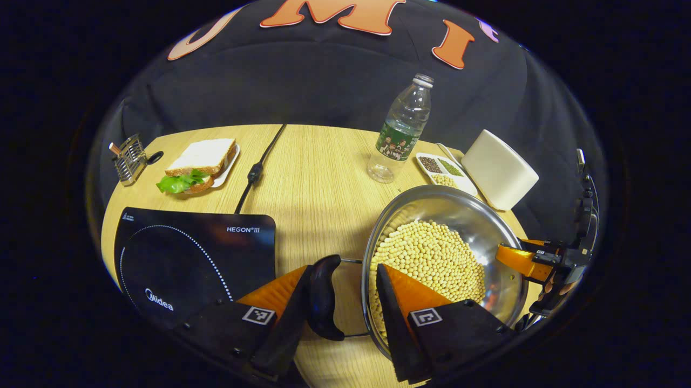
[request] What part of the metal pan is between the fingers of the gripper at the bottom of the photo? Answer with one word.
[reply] Handle
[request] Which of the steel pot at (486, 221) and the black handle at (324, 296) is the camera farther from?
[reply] That's the steel pot.
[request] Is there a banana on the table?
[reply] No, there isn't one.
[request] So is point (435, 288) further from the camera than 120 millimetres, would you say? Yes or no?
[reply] yes
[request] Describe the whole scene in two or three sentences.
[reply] A wooden table stands in front of a dark cloth backdrop with large orange letters on it. On the table are a black induction cooker, a sandwich, a clear bottle with a green label, a small divided dish and a metal pan full of pale yellow beans. Gripper fingers with orange and black parts reach in from the bottom, around the pan's black handle.
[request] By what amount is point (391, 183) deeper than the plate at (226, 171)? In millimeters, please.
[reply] Around 88 millimetres deeper.
